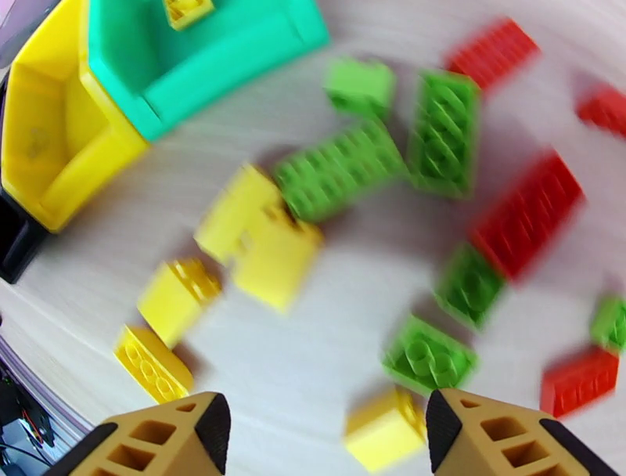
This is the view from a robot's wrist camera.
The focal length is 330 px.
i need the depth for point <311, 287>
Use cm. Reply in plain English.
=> That's 18.9 centimetres.
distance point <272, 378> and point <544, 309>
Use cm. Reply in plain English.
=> The distance is about 17.8 centimetres.
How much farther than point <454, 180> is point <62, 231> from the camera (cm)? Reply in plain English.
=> 6.9 centimetres more distance.
